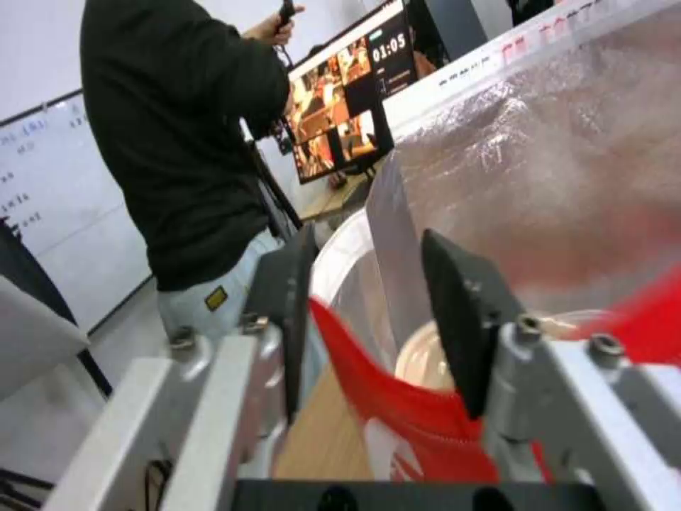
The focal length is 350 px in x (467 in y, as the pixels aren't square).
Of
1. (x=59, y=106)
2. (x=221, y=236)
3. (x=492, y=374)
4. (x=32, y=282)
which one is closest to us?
(x=492, y=374)

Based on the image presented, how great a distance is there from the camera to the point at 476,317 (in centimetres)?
9.2

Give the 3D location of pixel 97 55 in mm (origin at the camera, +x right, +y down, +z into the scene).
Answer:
(-510, -319, 717)

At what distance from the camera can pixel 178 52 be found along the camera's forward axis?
28.63 inches

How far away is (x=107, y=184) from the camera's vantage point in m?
2.072

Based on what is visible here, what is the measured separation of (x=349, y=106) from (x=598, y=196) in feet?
4.009

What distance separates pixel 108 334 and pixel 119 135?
6.176 ft

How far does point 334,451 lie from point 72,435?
235.3cm

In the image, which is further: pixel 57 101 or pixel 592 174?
pixel 57 101

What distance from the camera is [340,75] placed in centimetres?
142.1

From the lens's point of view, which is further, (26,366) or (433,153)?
(26,366)

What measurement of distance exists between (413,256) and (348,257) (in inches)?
3.51

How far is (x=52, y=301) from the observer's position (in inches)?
46.01

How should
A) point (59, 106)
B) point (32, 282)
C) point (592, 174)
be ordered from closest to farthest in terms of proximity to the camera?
point (592, 174), point (32, 282), point (59, 106)

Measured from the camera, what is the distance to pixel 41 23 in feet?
6.386

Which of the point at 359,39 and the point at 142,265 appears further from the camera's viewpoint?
the point at 142,265

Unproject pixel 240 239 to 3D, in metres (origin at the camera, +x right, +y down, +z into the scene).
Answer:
(-0.237, -0.033, 0.826)

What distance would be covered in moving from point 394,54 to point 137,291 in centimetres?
193.3

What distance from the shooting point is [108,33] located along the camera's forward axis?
71.1cm

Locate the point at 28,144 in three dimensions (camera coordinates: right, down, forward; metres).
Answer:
(-1.651, -0.450, 1.805)

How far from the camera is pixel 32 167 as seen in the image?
1.815 meters

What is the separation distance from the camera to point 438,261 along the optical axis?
12.0 centimetres

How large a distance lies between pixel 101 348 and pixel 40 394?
0.346m
